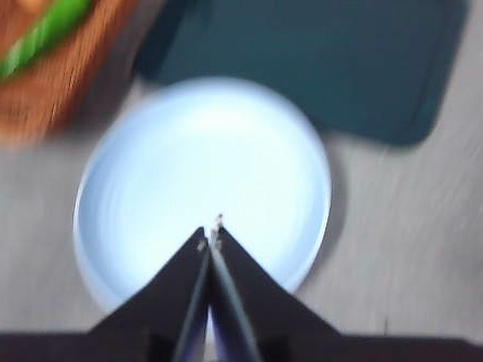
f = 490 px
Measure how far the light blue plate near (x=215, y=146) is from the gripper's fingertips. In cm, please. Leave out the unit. 28.8
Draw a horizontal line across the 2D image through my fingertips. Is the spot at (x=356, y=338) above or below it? below
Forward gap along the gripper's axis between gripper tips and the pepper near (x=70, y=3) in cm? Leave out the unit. 40.2
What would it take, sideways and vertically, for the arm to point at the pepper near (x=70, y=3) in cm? left 14.0 / up 2.8
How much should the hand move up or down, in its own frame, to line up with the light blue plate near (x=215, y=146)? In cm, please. down 7.7
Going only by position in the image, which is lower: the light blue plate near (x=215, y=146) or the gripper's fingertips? the gripper's fingertips
